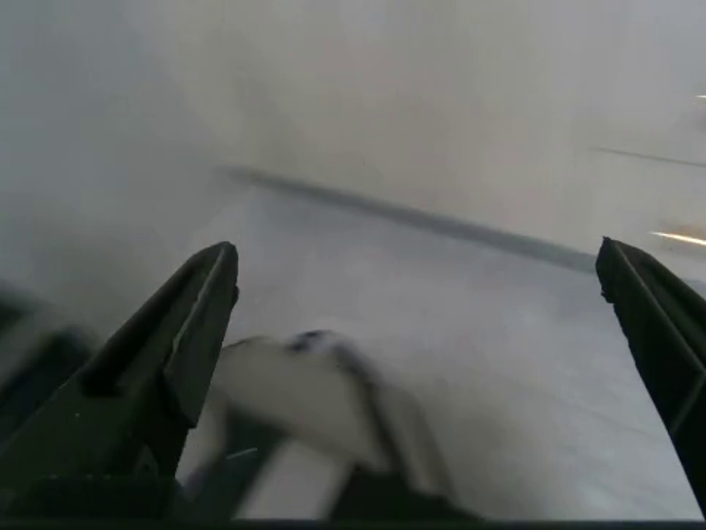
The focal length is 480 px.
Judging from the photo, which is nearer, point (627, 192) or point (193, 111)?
point (627, 192)

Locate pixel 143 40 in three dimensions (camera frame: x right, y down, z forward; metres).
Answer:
(-0.398, -0.429, 0.943)

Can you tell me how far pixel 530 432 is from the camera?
699 millimetres

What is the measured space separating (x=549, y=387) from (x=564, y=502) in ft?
0.537

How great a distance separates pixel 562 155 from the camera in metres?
0.702

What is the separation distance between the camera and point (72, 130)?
2.981 feet

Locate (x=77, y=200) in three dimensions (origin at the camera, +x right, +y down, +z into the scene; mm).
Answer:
(-528, -123, 959)

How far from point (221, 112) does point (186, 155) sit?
0.124 m

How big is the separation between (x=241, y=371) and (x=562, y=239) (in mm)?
637

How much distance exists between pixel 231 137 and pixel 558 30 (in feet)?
2.607

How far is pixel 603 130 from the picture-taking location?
2.072 ft

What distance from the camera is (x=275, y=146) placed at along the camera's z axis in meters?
1.086

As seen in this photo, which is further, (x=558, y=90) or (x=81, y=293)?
(x=81, y=293)

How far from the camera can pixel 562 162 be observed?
0.712 m

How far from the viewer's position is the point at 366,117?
85.8 centimetres

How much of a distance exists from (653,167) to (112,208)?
98.0cm

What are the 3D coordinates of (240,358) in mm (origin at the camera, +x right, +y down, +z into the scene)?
(-211, 177, 930)

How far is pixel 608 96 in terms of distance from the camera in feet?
1.944

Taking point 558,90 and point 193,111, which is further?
point 193,111

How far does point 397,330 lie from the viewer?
2.843ft

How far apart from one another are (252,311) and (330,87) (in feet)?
1.504
